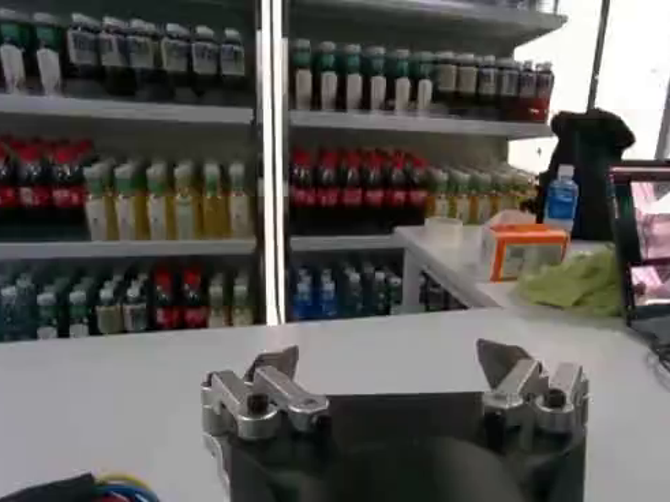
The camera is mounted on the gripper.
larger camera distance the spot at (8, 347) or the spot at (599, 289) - the spot at (599, 289)
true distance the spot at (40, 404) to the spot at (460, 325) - 48.2 centimetres
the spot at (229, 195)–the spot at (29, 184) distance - 48.4 centimetres
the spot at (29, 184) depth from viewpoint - 121.6 centimetres
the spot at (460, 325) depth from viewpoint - 61.7 centimetres
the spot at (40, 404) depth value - 43.8 centimetres
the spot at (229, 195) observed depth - 131.2 centimetres
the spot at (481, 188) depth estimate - 143.2 centimetres
